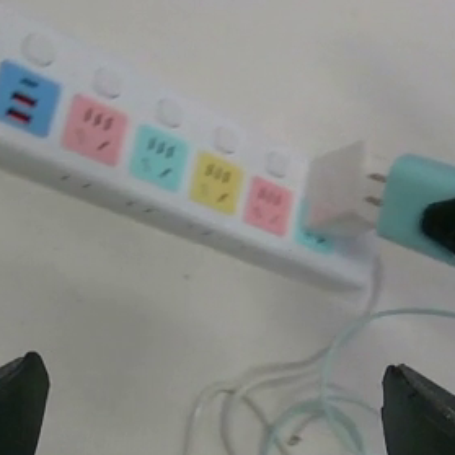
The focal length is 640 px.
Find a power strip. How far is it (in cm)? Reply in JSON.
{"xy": [53, 110], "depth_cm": 35.1}
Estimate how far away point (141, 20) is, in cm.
42.0
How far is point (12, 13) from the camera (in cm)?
34.4
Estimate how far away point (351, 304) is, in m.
0.500
